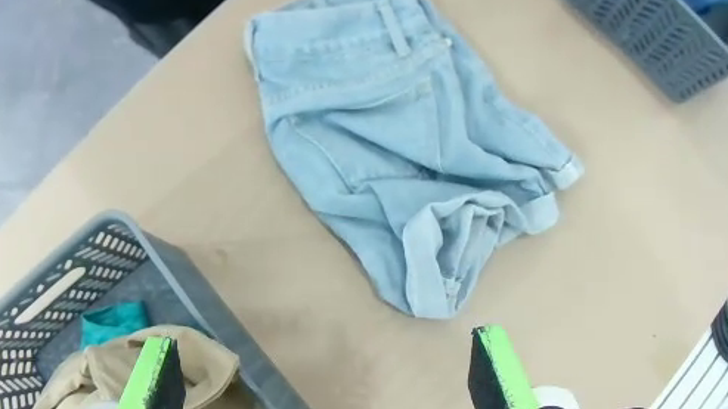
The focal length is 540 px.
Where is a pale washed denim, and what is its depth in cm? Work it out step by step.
Pixel: (395, 133)
Edge pixels: (281, 10), (497, 247)
Size in pixels = sqrt((497 - 281)^2 + (247 - 10)^2) = 321 px
Physical size: about 27.6 cm
Depth = focal length * physical size / size in pixels = 540 * 27.6 / 321 = 46.4 cm
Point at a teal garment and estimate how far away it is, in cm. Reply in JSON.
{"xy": [102, 325], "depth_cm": 45.8}
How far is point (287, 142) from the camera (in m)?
0.460
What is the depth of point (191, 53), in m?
0.528
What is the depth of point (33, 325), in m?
0.425
